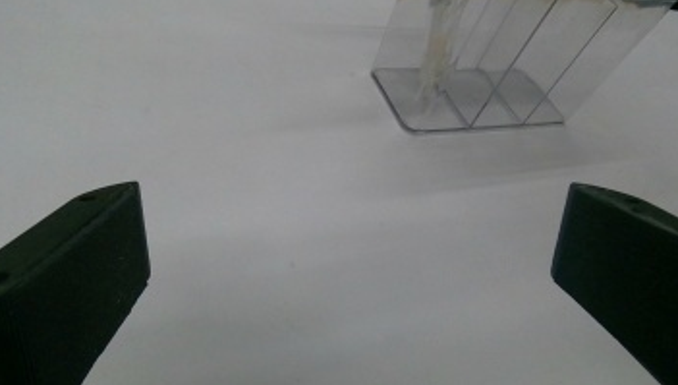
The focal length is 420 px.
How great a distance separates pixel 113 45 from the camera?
0.730ft

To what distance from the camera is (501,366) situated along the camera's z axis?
6.38 inches

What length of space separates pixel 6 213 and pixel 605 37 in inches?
11.25

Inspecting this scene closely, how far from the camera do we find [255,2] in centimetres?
28.7

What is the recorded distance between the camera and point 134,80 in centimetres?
21.0

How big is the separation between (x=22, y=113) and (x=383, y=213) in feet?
0.55

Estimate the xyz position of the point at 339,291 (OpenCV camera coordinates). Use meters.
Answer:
(0.000, 0.039, 0.165)

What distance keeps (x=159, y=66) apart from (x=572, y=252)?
0.696ft

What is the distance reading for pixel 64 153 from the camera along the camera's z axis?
17.2 centimetres

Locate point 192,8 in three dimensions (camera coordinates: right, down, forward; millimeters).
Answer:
(-94, -117, 263)

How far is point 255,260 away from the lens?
164 millimetres

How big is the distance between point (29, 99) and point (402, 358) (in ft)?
0.65

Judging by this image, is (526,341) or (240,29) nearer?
(526,341)

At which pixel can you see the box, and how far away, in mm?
(493, 78), 223 mm

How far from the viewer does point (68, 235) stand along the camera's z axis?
0.205 feet

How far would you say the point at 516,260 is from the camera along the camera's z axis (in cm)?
19.8

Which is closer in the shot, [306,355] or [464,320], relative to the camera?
[306,355]

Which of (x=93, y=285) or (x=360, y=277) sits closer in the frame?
(x=93, y=285)
